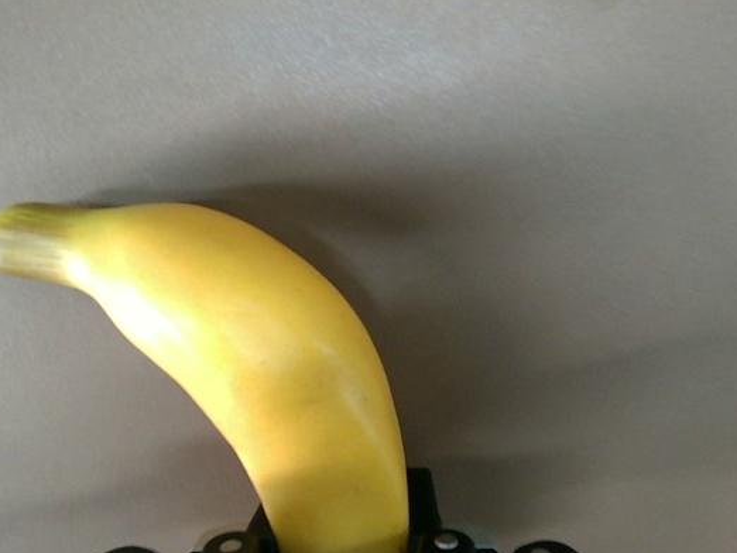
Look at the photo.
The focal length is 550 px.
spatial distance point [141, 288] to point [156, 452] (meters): 0.070
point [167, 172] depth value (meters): 0.135
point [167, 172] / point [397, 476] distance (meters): 0.090
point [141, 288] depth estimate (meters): 0.109
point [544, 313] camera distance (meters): 0.143
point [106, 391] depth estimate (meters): 0.152
